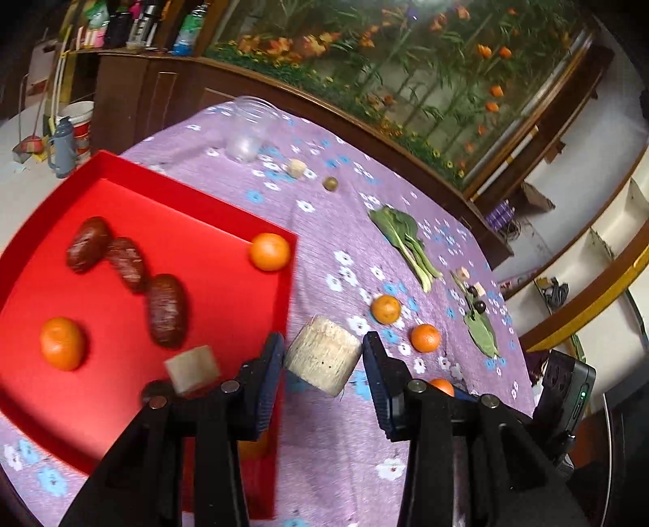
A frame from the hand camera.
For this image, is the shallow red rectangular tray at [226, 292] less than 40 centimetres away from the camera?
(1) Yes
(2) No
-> (1) Yes
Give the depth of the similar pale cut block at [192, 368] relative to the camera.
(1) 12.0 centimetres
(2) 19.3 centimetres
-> (1) 12.0 centimetres
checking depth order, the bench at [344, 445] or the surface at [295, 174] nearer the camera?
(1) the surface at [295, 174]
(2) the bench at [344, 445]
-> (2) the bench at [344, 445]
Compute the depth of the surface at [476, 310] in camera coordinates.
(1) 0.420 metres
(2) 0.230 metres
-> (1) 0.420 metres
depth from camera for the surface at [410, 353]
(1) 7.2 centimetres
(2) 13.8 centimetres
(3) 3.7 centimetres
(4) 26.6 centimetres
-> (4) 26.6 centimetres
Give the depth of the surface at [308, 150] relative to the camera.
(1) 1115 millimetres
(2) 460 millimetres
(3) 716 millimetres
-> (2) 460 millimetres
